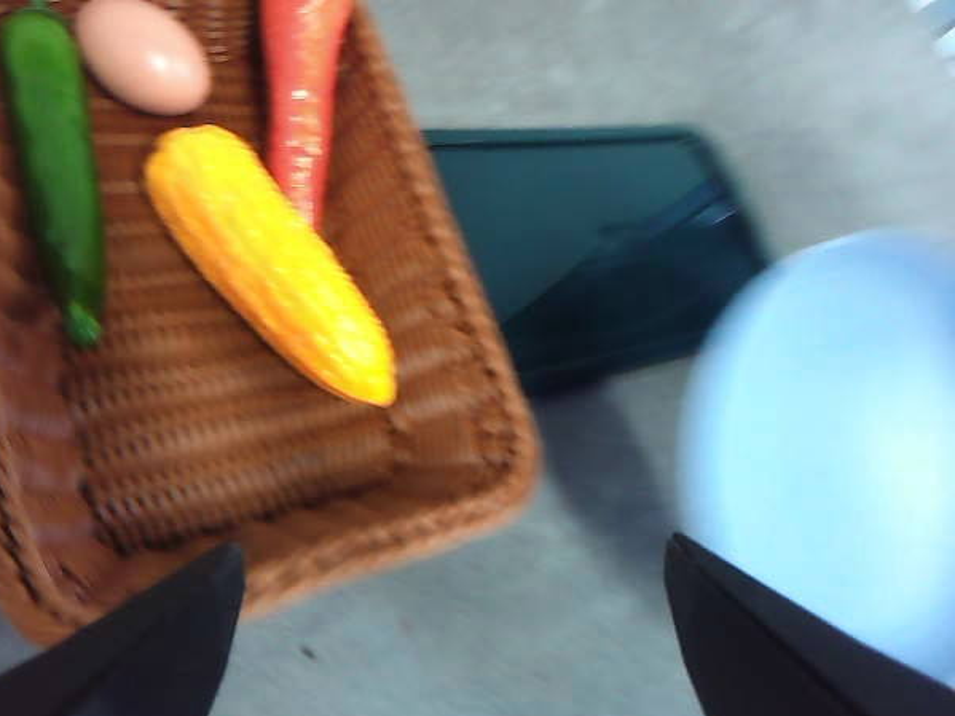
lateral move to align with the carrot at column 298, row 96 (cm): 7.3 to the left
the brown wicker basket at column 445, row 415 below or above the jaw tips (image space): above
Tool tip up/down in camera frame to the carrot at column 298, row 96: up
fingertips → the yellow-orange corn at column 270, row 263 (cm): 20.0
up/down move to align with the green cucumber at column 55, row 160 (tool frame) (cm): 5.3 up
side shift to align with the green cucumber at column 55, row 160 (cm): 16.0 to the left
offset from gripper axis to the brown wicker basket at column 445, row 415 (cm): 0.6 to the left and 5.5 down
